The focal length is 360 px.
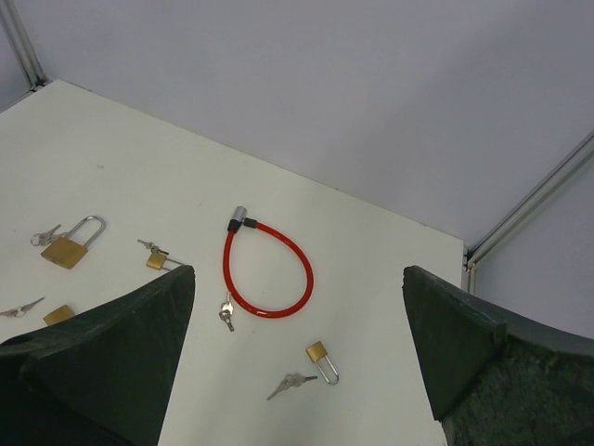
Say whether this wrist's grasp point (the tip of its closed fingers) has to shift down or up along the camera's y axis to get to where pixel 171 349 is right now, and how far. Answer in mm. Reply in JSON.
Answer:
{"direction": "down", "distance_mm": 23}

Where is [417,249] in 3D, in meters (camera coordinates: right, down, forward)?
(0.262, 0.050, 0.814)

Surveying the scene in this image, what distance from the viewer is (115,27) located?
751mm

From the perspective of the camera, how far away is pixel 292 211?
810 millimetres

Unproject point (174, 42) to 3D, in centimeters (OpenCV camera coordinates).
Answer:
(-25.4, -37.4, 72.9)

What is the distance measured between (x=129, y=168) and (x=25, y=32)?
426 mm

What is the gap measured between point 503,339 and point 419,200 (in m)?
0.782

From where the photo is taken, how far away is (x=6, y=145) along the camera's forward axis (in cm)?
76.7

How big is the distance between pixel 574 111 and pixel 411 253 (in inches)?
15.20

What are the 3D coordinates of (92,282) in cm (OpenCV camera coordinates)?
(-36.2, 9.5, 62.8)

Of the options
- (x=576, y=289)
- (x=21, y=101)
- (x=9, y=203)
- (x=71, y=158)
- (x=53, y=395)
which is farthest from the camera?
(x=21, y=101)

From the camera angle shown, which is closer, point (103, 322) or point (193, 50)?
point (103, 322)

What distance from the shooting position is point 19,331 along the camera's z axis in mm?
560

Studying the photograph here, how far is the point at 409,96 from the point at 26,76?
0.940m

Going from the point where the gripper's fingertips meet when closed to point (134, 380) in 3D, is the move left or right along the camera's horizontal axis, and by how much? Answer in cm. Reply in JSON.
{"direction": "left", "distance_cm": 4.3}

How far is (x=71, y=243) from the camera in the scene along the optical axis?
2.112 feet

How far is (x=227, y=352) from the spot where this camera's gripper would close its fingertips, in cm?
50.5

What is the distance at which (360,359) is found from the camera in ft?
2.098

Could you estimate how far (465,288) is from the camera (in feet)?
2.615

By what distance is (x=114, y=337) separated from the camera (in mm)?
86

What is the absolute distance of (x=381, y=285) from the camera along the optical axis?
74.0 centimetres

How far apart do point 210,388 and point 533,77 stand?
2.305 feet

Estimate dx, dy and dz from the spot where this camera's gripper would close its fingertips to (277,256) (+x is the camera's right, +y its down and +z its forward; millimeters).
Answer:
(-46, 41, 582)

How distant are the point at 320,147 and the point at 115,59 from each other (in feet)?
1.661

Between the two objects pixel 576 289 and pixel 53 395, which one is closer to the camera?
pixel 53 395

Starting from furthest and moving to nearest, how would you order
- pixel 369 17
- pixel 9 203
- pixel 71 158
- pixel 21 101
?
pixel 21 101 > pixel 71 158 > pixel 9 203 > pixel 369 17
